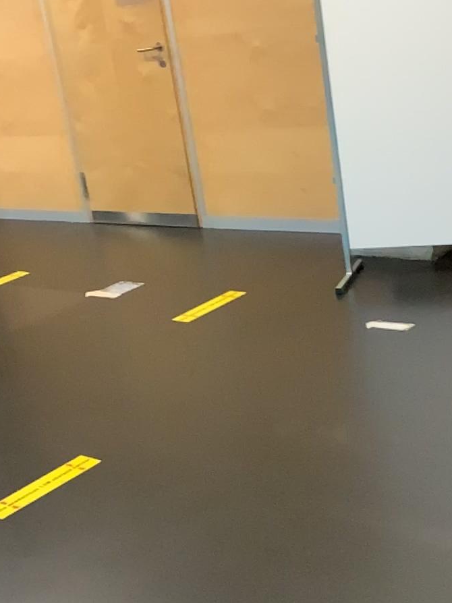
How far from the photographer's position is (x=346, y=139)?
4.60 meters

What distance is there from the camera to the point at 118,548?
2.84 m

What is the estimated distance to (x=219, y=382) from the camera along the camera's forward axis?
12.7 feet

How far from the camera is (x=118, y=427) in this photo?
3.61 m

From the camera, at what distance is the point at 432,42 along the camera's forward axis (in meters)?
4.35

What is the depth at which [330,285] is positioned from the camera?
481 cm

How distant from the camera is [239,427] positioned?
136 inches

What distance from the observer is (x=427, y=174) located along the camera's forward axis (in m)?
4.55

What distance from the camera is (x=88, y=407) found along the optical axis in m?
3.83
